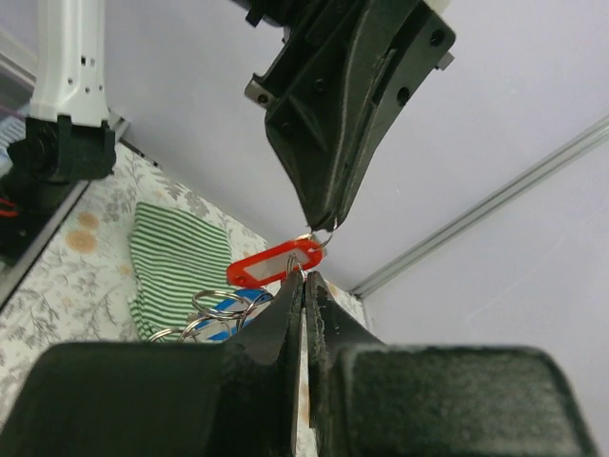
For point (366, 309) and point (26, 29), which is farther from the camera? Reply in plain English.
Of point (366, 309) and point (26, 29), the camera is farther from point (366, 309).

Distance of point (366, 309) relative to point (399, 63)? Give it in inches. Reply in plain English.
As the crow flies, point (399, 63) to point (366, 309) is 36.3 inches.

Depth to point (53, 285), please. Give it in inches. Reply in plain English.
Point (53, 285) is at a depth of 17.2 inches.

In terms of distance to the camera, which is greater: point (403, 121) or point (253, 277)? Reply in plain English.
When point (403, 121) and point (253, 277) are compared by camera distance, the farther is point (403, 121).

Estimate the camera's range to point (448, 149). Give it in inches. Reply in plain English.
Point (448, 149) lies at roughly 32.2 inches from the camera.

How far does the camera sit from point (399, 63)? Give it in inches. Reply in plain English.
Point (399, 63) has a depth from the camera of 7.2 inches.

